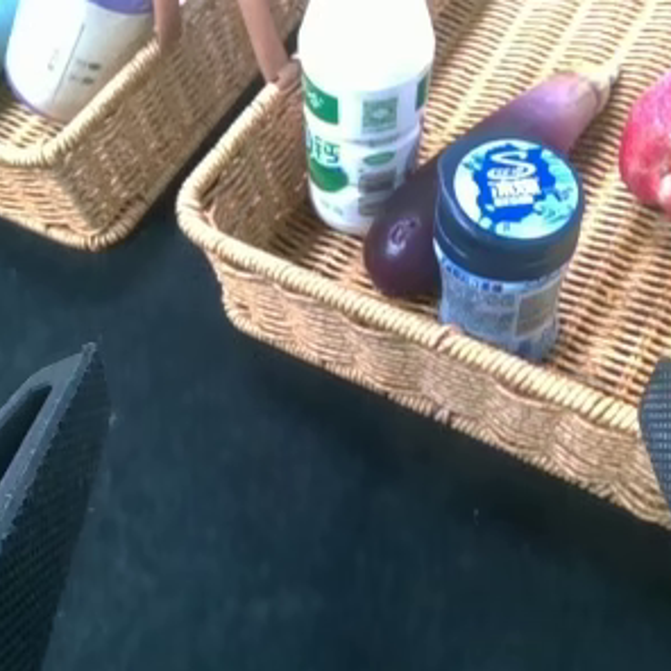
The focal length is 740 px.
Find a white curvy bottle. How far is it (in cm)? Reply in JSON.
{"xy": [366, 37], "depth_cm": 25.6}
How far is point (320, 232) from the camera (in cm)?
36.4
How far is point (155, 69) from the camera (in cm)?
36.0
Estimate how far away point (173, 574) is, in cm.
30.1
